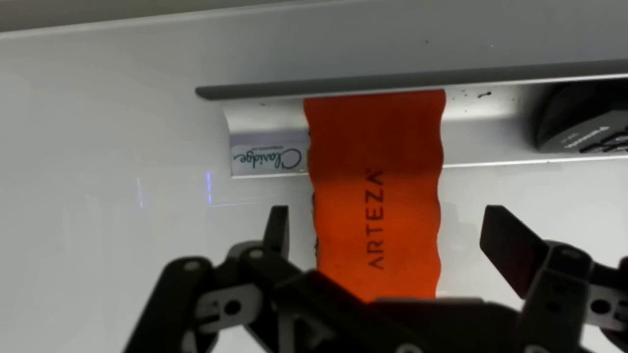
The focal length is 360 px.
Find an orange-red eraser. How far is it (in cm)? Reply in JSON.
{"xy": [343, 147], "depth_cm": 14.3}
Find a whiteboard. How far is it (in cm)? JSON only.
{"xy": [123, 270], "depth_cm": 22.6}
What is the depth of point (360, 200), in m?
0.15
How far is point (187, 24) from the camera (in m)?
0.20
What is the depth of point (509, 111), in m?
0.18
